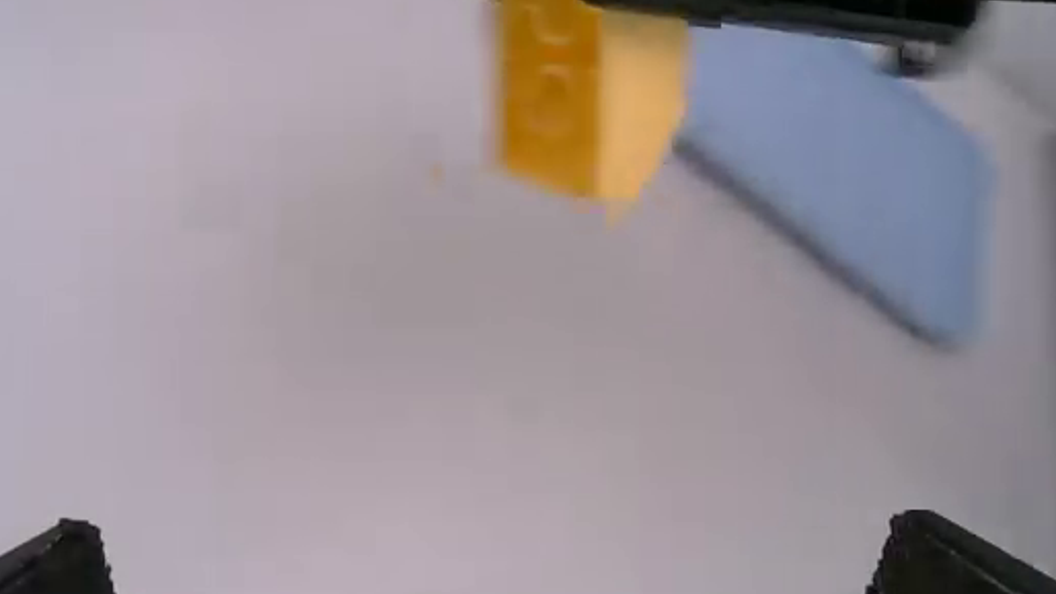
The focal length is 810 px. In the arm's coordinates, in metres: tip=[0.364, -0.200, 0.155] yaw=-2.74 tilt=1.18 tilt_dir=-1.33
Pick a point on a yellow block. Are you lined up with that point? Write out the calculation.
Yellow block: at (568, 79)
Where the gripper would land if it went straight down: below the picture
Error right in the picture ≈ 0.010 m
Error up in the picture ≈ 0.083 m
Picture right, in the arm's axes = (cos(yaw), sin(yaw)) = (cos(-2.74), sin(-2.74)) = (-0.920, -0.391)
Picture up, in the arm's axes = (-sin(yaw), cos(yaw)) = (0.391, -0.920)
Move = error right · picture right + error up · picture up = 0.010 · (-0.920, -0.391) + 0.083 · (0.391, -0.920) = (0.023, -0.080) m
New position = tip + move = (0.364, -0.200) + (0.023, -0.080) = (0.387, -0.280) m
Distance to move = √(0.023² + (-0.080)²) = 0.083 m
Lined up (within 0.02 m)? 0.083 ≥ 0.02, so no
